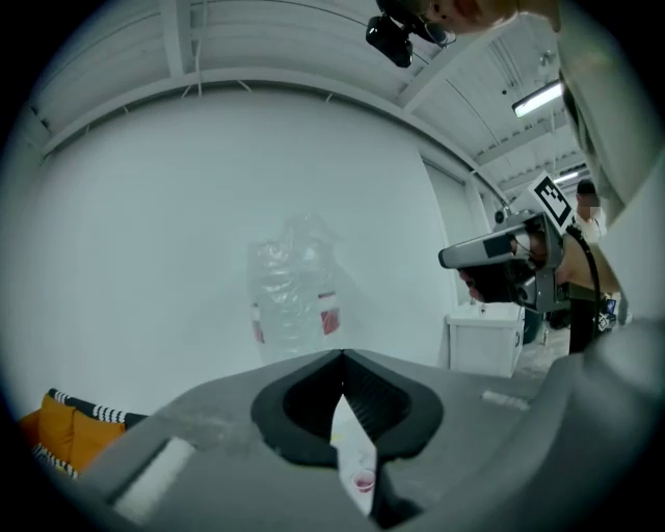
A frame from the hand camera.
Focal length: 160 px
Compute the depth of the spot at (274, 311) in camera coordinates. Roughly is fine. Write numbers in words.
thirty-two centimetres
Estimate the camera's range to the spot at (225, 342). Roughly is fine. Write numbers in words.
fifty-three centimetres
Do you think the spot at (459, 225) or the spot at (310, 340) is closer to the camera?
the spot at (310, 340)
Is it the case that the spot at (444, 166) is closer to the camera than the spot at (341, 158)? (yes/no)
no
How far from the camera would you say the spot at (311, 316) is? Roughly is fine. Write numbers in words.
thirty-four centimetres
